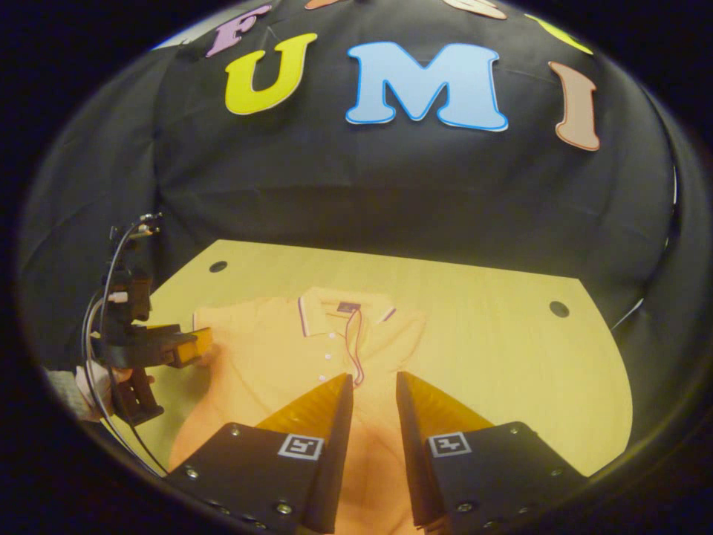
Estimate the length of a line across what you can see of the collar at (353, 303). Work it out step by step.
Real span ≈ 17.8 cm
Edge pixels: (299, 313), (389, 298)
Span in pixels = √((389 - 299)² + (313 - 298)²) = 91 px
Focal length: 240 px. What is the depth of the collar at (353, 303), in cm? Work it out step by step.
Distance = focal length × real span / span in pixels = 240 × 17.8 / 91 = 46.9 cm
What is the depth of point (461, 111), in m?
0.37
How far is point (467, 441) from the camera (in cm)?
6.3
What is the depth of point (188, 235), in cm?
65.9
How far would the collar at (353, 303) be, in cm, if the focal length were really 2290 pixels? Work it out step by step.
Distance = focal length × real span / span in pixels = 2290 × 17.8 / 91 = 447.9 cm
